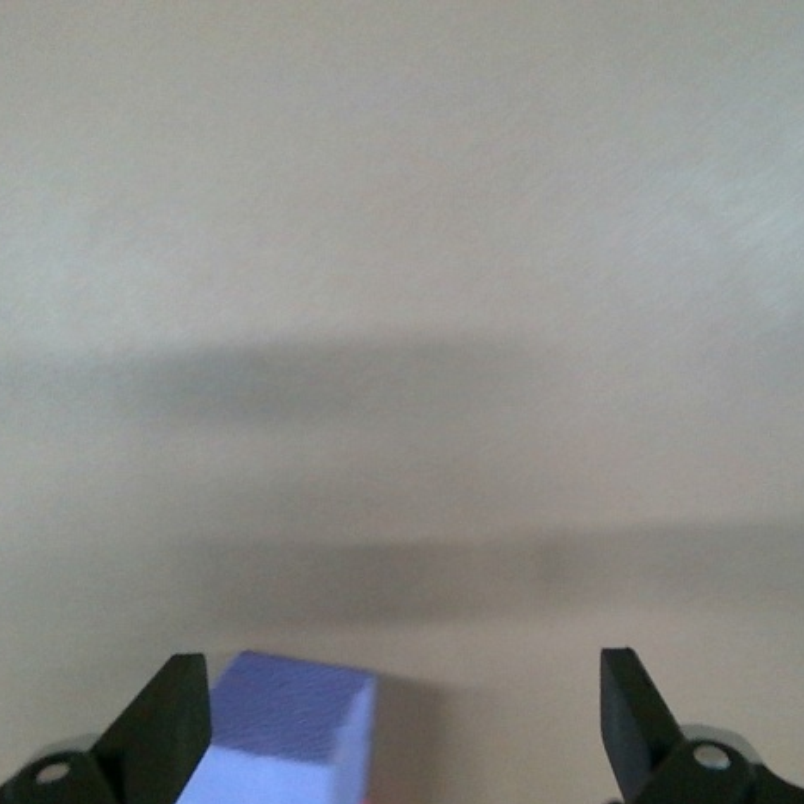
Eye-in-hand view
1. What is the forward (approach-axis) distance from the jaw tips to the purple block? Answer in a sentence.
Along where the gripper points, the separation between its tips and the purple block is 4.7 cm.
2. Side of the purple block with respect to the end effector: left or right? Answer in a sentence.
To bring the tool in line with the purple block, nudge it left.
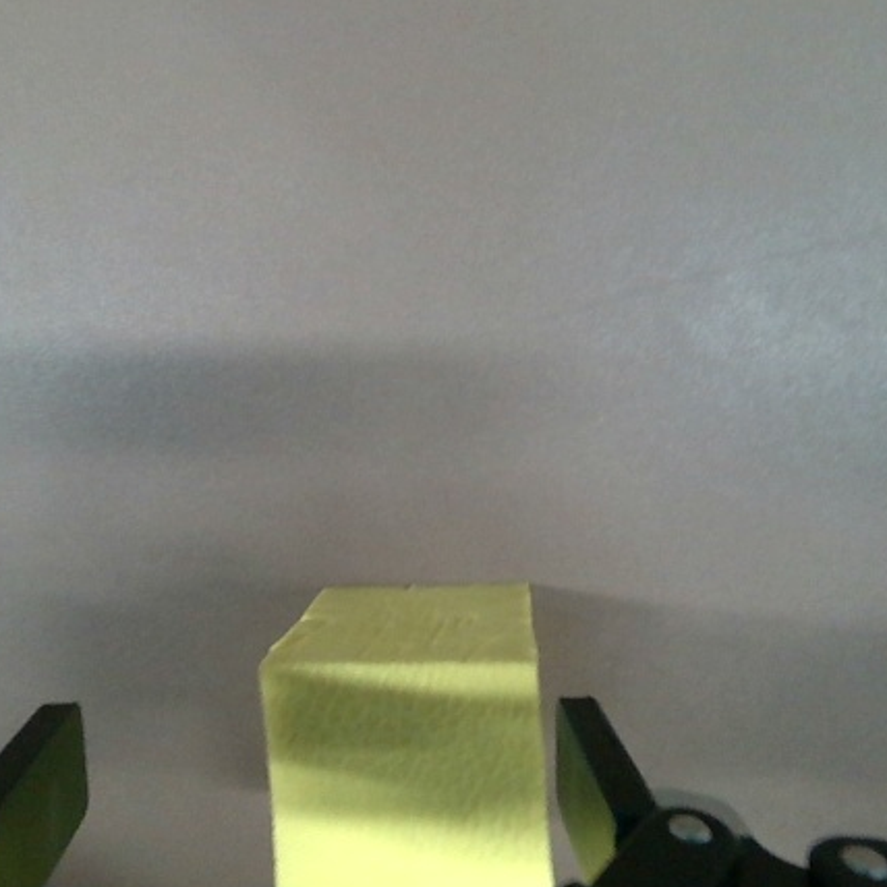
3. Side of the yellow block with respect to the end effector: left or right? Answer in a sentence.
To bring the tool in line with the yellow block, nudge it right.
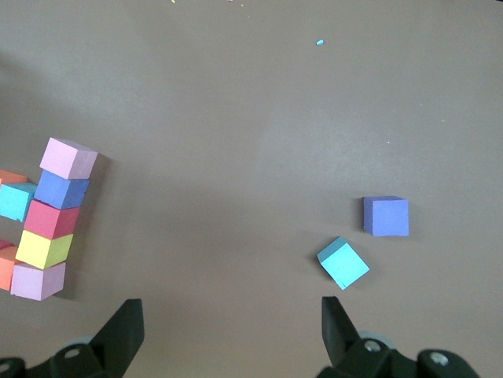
4. Side of the light blue block at 339,259 with respect to the end effector: left or right? Answer in a sentence.
To bring the tool in line with the light blue block at 339,259, nudge it right.
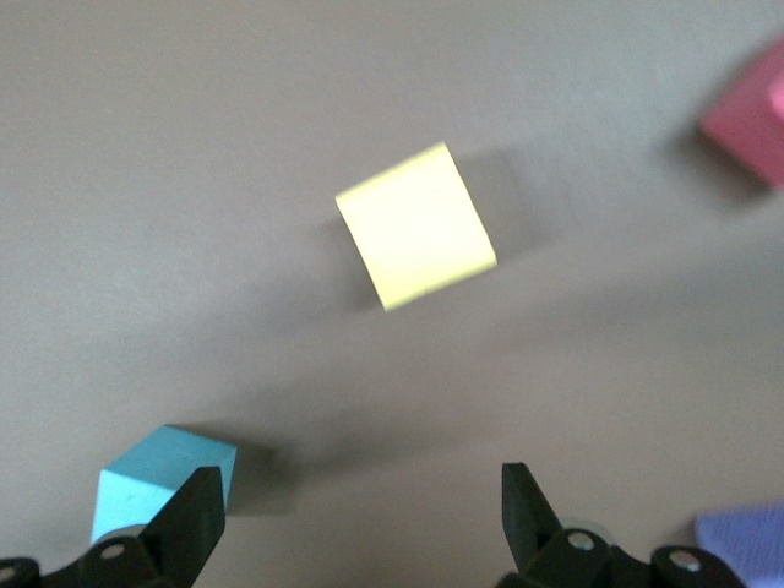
5. Side of the yellow block at 414,226 with respect to the end effector: left or right? Answer in a sentence.
To bring the tool in line with the yellow block at 414,226, nudge it right.
